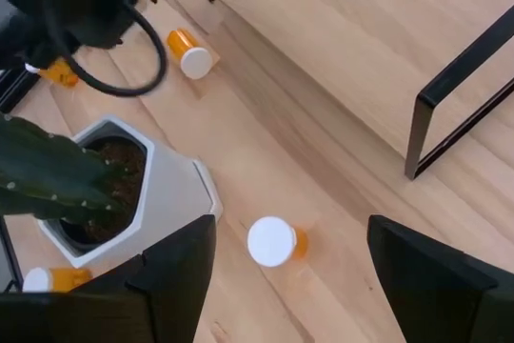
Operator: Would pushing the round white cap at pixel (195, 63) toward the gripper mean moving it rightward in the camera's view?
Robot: yes
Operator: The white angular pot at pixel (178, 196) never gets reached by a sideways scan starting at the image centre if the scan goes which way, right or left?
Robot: right
